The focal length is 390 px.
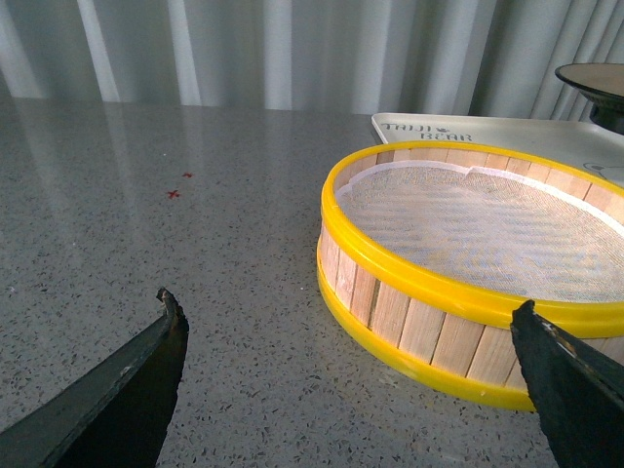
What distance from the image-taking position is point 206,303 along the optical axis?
10.11 inches

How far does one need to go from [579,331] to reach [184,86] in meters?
0.669

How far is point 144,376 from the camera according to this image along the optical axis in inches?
2.97

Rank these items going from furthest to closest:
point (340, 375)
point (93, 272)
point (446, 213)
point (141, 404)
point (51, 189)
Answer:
point (51, 189)
point (446, 213)
point (93, 272)
point (340, 375)
point (141, 404)

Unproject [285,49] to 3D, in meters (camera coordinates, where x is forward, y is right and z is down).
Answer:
(0.624, -0.042, -0.307)

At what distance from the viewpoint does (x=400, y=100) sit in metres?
0.694

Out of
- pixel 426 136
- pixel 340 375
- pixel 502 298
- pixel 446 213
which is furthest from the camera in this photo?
pixel 426 136

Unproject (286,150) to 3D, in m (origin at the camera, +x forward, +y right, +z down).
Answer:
(0.507, -0.033, -0.116)

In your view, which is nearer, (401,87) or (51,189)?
(51,189)

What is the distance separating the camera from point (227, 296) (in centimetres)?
26.3

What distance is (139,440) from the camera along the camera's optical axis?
0.076m

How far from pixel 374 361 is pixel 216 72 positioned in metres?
0.594

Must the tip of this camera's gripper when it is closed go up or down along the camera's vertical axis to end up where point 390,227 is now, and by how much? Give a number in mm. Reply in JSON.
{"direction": "up", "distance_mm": 28}

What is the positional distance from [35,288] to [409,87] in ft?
2.085

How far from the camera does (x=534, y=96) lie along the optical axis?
2.208 feet

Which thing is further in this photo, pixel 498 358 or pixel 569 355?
pixel 498 358

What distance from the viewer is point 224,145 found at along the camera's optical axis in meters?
0.511

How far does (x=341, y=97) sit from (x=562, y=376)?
67.3 cm

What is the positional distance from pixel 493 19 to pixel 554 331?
71.2cm

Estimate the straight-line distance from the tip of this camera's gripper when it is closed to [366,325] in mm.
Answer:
128

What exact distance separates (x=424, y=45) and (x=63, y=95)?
0.637 metres

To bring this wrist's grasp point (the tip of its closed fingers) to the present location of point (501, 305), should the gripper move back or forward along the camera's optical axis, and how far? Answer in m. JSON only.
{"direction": "forward", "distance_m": 0.069}

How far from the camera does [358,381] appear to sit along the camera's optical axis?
0.211 metres

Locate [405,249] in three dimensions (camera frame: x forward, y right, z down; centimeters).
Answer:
(27.1, 6.5, 0.6)

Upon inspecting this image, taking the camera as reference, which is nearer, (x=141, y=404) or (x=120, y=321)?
(x=141, y=404)

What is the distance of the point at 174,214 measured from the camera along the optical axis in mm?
355

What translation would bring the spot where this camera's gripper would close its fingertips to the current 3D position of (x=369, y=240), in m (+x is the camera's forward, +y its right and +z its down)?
(0.107, 0.020, -0.018)
